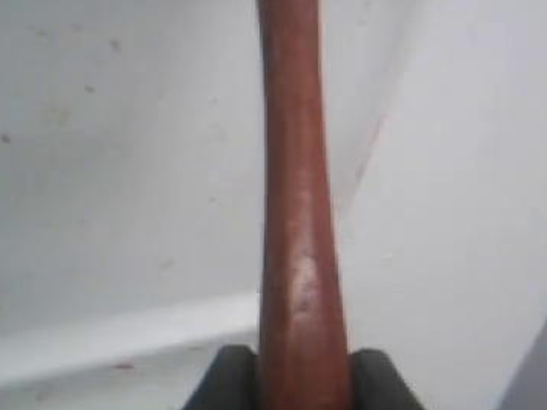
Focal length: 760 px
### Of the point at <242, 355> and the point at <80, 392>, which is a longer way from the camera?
the point at <80, 392>

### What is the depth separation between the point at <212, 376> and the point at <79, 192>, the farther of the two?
roughly 15.6 cm

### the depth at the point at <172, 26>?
roughly 25.4 cm

